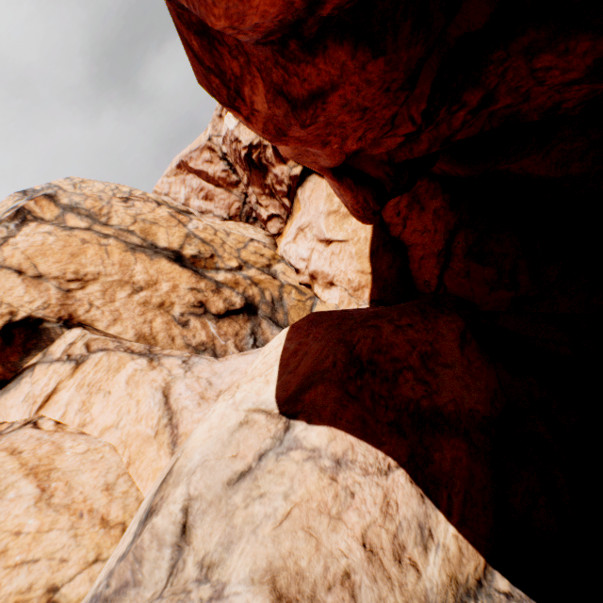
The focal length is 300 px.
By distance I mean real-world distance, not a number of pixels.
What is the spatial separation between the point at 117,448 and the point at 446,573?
29.1 ft

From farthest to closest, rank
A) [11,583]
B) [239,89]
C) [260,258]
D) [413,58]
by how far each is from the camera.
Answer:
[260,258]
[11,583]
[239,89]
[413,58]

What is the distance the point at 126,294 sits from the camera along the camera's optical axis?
1523cm

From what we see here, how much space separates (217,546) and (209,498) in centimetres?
39

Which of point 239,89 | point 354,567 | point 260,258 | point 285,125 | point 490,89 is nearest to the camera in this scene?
point 354,567

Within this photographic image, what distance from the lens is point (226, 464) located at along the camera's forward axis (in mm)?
3090

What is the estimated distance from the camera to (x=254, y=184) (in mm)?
25391

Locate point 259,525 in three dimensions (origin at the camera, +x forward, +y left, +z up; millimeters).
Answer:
(2729, 379, -2025)

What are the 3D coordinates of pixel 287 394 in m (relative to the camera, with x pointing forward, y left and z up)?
(3.52, 0.16, -1.08)

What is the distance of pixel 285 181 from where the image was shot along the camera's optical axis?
22438 millimetres

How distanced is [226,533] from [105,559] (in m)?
5.58

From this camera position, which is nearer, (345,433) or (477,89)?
(345,433)

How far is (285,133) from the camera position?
474 centimetres

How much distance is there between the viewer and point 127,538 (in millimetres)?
3045

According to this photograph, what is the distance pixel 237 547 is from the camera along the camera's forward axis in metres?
2.68

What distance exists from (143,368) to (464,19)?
1144 centimetres

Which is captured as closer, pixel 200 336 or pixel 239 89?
pixel 239 89

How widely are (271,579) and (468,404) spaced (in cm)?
318

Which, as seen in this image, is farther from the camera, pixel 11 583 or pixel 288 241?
pixel 288 241

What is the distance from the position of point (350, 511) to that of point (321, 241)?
60.3 ft

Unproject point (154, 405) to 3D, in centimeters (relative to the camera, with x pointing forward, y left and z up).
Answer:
(907, 441, -313)

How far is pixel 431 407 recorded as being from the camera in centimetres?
397

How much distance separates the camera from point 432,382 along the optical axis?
13.5ft
